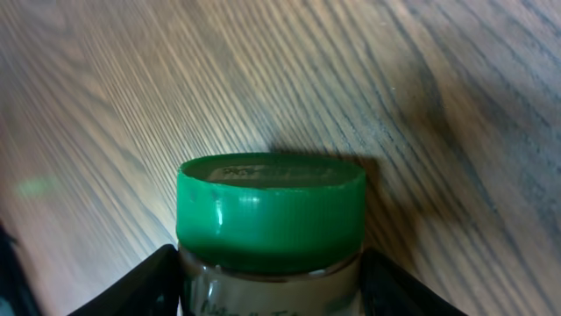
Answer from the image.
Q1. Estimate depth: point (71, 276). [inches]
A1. 9.3

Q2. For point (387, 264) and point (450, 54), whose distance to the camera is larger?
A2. point (450, 54)

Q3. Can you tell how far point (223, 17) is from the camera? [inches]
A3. 5.6

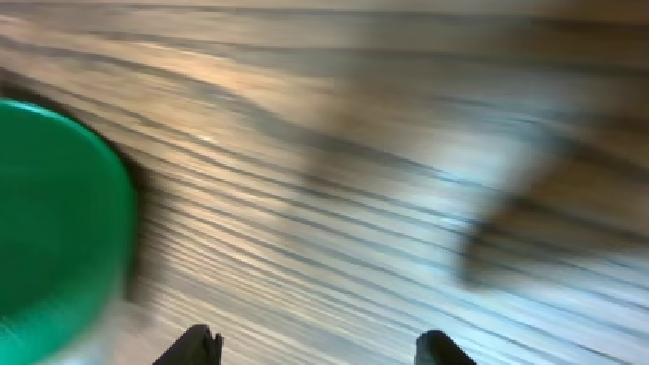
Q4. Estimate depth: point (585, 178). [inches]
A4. 3.1

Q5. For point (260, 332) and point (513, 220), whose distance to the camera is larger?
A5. point (260, 332)

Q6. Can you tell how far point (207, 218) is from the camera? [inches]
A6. 5.1

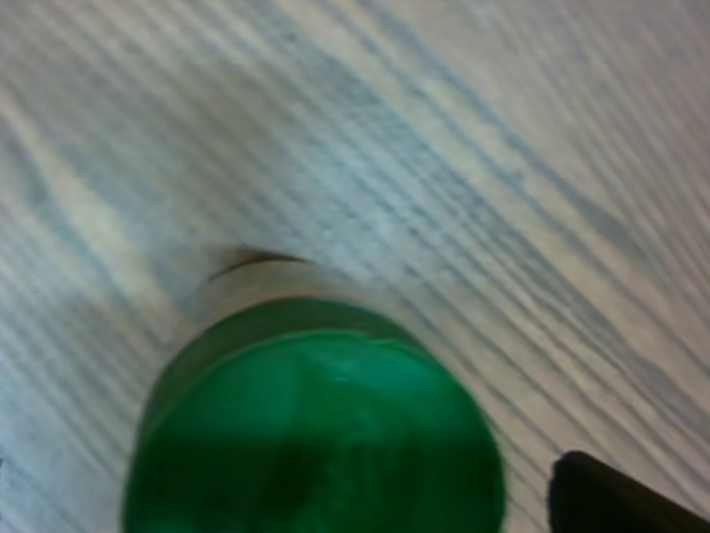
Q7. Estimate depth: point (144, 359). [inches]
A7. 6.6

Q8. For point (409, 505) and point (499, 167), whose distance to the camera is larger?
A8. point (499, 167)

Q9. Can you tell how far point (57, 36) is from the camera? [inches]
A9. 5.9

